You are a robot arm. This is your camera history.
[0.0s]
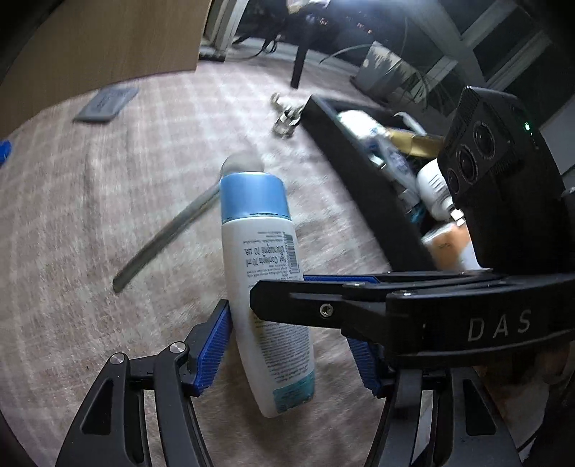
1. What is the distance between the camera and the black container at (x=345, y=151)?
243 millimeters.
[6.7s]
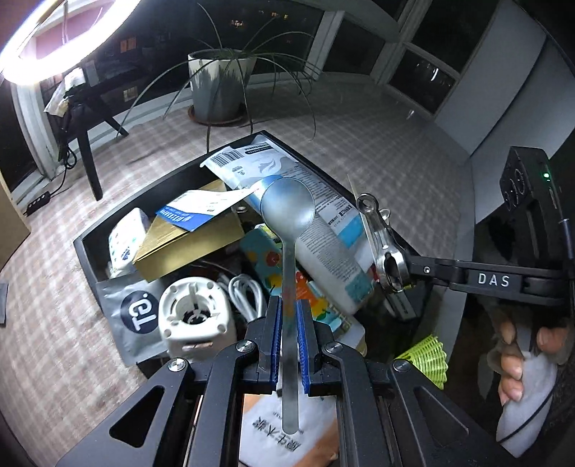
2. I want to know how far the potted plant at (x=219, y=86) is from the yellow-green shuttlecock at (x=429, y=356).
514 millimeters.
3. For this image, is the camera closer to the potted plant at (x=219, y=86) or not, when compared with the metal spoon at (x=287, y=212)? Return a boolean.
False
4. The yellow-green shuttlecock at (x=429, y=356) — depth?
162 millimeters.
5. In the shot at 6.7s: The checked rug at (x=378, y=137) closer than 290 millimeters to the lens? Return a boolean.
False
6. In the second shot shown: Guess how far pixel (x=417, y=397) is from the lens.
50 millimeters.
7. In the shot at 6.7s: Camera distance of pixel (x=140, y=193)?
233 millimeters.
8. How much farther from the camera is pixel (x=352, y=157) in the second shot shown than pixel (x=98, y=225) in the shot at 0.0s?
318 millimeters.
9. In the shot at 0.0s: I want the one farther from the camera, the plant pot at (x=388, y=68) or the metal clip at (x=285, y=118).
The plant pot.
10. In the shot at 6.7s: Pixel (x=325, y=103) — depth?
591 millimeters.
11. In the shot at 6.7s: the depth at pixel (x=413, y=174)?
504 millimeters.
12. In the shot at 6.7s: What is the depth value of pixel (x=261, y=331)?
90 millimeters.
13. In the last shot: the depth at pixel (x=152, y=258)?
159 millimeters.
